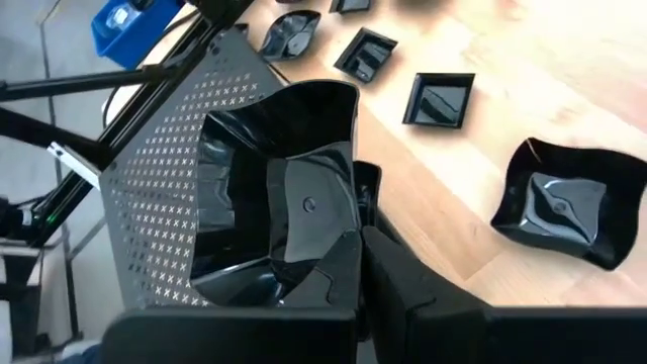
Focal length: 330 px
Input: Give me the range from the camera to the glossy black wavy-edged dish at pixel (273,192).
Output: 0.160 meters
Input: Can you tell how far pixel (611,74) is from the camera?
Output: 0.283 meters
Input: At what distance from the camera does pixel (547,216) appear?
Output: 0.277 meters
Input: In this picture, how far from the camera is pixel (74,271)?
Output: 2.146 meters
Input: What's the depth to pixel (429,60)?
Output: 0.372 meters
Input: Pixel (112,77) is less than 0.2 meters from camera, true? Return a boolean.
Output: false
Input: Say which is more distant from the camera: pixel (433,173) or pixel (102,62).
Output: pixel (102,62)
